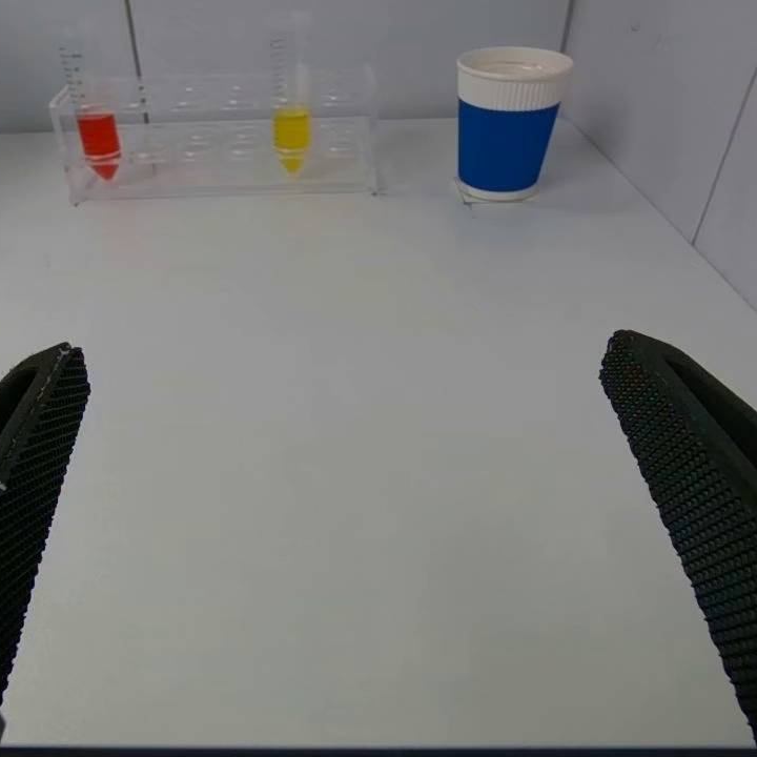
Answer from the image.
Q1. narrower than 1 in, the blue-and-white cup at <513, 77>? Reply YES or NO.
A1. NO

